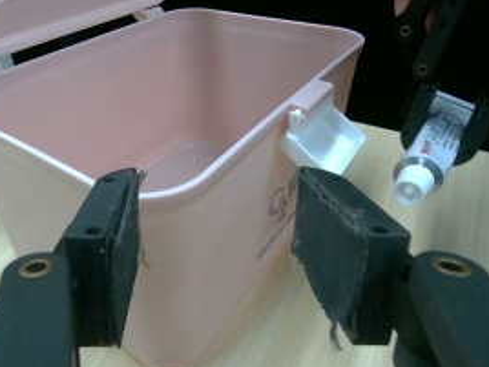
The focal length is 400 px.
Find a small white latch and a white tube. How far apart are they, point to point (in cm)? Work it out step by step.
Small white latch: at (322, 141), depth ≈ 19.4 cm
White tube: at (424, 167), depth ≈ 18.3 cm
Difference across the image ≈ 4.6 cm
Depth difference = 19.4 − 18.3 = 1.1 cm
Total distance = √(difference across the image² + depth difference²) = √(4.6² + 1.1²) = 4.7 cm
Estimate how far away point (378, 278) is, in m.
0.070
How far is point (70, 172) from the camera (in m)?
0.134
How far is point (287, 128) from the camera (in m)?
0.184
